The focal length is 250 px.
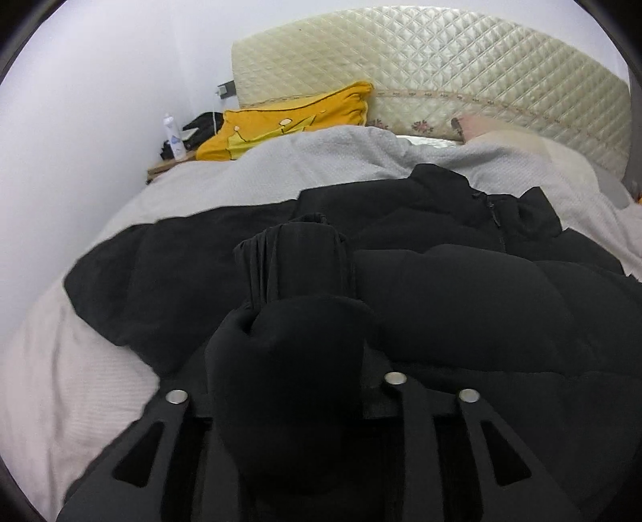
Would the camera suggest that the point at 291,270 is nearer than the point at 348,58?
Yes

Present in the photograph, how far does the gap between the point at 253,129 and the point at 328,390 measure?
838 millimetres

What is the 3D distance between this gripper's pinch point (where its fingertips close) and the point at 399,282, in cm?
5.1

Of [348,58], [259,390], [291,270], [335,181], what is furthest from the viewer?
[348,58]

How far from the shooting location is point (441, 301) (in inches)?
4.78

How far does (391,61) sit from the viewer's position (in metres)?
0.560

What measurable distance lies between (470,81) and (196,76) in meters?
1.259

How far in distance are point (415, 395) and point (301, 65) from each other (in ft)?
3.224

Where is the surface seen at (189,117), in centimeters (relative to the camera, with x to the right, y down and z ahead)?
(-73.1, -83.4, 104.5)

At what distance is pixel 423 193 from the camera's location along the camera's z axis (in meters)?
0.246

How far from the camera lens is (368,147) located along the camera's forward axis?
0.358m

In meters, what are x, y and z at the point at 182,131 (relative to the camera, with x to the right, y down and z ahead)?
(-0.745, -0.730, 1.027)

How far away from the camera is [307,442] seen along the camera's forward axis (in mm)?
60

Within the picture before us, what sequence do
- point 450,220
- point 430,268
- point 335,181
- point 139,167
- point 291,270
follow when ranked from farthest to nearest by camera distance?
1. point 139,167
2. point 335,181
3. point 450,220
4. point 430,268
5. point 291,270

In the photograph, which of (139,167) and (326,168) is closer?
(326,168)

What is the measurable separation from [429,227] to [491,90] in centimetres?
71.5

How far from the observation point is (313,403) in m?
0.065

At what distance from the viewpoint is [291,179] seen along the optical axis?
0.366 meters

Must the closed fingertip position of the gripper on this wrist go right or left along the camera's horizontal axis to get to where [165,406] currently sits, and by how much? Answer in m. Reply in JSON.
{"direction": "left", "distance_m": 0.051}

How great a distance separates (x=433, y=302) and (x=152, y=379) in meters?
0.218

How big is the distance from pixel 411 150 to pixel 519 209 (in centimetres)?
19.4

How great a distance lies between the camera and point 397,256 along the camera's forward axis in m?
0.141

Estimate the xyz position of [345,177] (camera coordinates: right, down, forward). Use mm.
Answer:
(37, -134, 351)

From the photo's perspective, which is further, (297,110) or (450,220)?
(297,110)

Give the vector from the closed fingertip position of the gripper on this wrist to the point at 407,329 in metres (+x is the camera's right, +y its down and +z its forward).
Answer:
(0.044, -0.005, -0.010)

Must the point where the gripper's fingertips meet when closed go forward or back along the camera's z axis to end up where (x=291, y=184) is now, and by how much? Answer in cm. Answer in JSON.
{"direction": "forward", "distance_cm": 23.1}

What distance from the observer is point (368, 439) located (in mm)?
66
